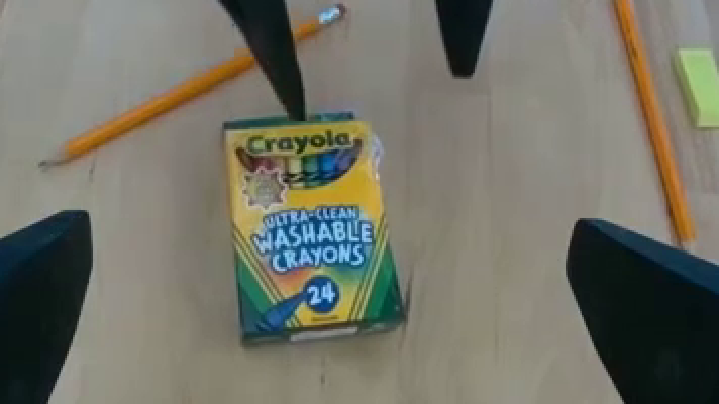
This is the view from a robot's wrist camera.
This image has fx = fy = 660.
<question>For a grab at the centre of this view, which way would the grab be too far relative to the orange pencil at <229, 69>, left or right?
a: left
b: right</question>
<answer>b</answer>
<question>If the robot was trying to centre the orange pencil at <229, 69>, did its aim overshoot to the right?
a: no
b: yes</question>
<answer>b</answer>
